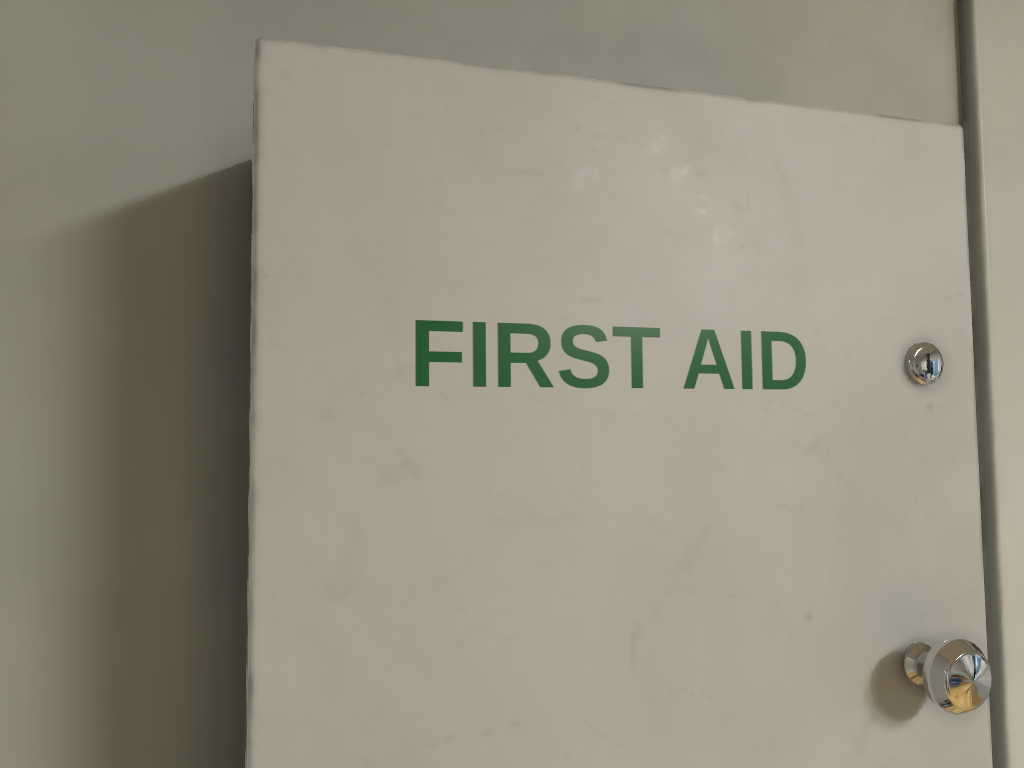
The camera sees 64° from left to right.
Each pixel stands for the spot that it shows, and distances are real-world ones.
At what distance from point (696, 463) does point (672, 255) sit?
96 millimetres

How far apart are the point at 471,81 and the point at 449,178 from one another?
0.147ft

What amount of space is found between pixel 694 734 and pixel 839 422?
161 mm

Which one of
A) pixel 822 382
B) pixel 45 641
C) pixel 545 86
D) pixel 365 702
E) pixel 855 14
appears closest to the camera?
pixel 365 702

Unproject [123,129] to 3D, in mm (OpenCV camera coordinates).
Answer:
(-215, -141, 451)

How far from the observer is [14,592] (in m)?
0.421

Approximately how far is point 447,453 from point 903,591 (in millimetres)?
239

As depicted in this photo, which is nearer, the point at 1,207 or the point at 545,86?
the point at 545,86

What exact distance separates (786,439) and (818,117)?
0.527 feet

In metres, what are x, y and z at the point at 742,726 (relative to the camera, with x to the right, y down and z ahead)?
(0.105, 0.156, 0.370)

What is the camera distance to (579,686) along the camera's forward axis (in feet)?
1.144

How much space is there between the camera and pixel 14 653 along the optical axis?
1.377 feet

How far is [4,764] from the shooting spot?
41.5cm

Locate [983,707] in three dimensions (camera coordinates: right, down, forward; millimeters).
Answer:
(237, 162, 409)

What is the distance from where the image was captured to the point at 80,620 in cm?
42.9

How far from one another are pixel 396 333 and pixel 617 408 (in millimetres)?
103

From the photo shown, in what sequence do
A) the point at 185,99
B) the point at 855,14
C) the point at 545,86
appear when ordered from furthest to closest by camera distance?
1. the point at 855,14
2. the point at 185,99
3. the point at 545,86

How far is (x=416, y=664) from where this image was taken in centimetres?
33.0

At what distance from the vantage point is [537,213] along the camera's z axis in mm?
357

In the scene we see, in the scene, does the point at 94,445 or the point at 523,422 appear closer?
the point at 523,422

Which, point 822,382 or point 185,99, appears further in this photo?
point 185,99

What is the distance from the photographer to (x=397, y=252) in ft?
1.110

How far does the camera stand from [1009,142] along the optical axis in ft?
2.021
